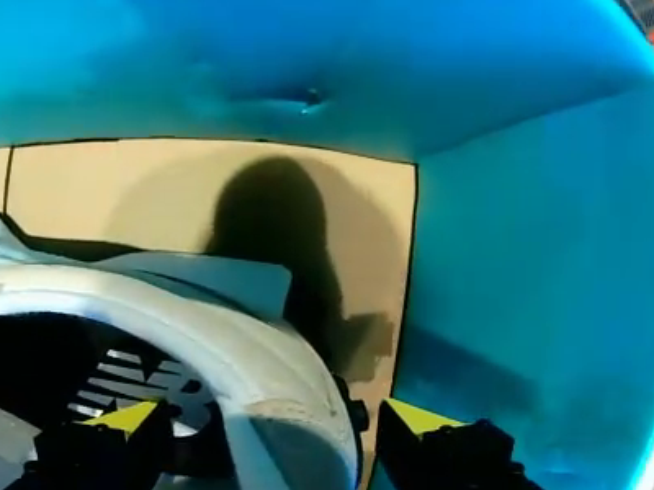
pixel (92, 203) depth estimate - 13.0 cm.
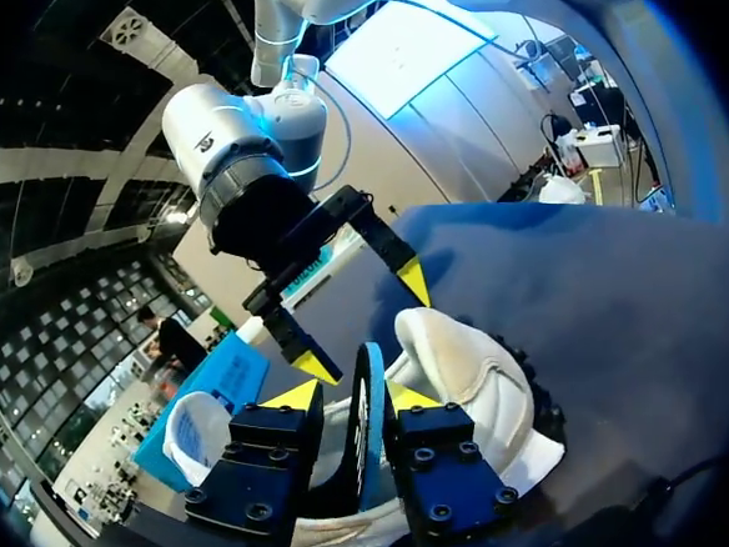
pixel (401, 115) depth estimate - 181.9 cm.
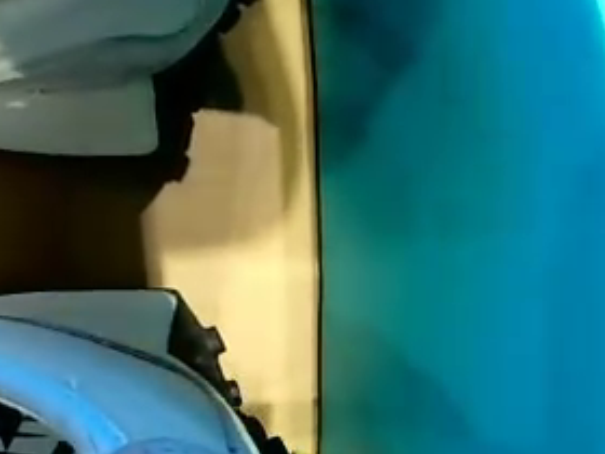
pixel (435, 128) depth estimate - 12.6 cm.
